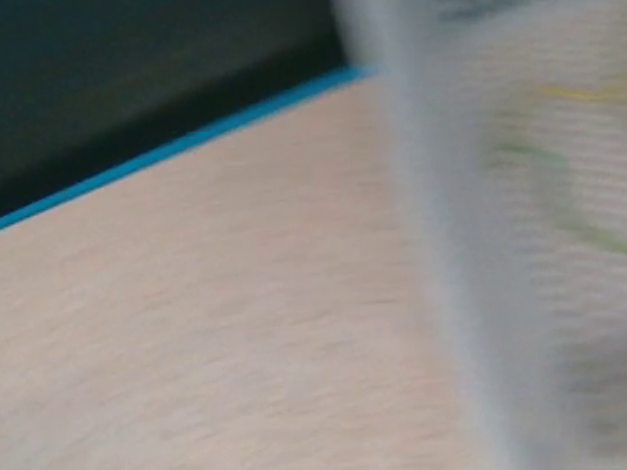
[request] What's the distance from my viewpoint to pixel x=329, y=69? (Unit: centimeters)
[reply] 49.1
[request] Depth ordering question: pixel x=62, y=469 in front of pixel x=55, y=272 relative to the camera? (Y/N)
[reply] Y.
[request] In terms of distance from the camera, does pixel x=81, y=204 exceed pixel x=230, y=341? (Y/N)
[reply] Y.
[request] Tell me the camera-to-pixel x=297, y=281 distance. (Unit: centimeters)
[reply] 40.6
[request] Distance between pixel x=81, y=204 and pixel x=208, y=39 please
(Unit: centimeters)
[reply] 15.4
